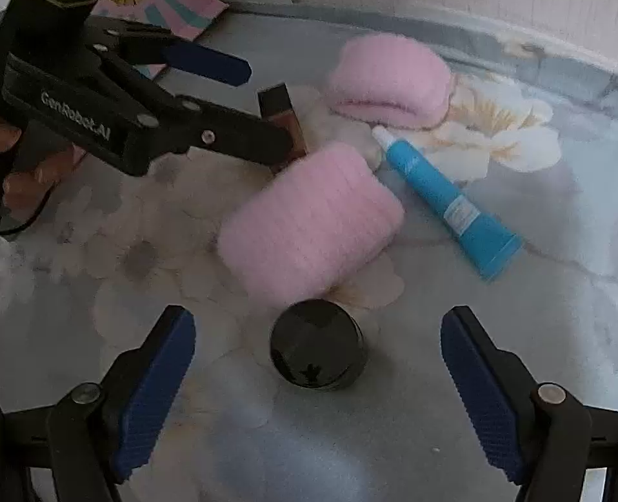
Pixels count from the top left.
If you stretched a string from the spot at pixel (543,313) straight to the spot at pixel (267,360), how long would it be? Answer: 0.115 m
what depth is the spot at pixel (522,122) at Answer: 0.181 m
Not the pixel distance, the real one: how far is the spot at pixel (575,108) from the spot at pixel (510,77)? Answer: 0.044 m
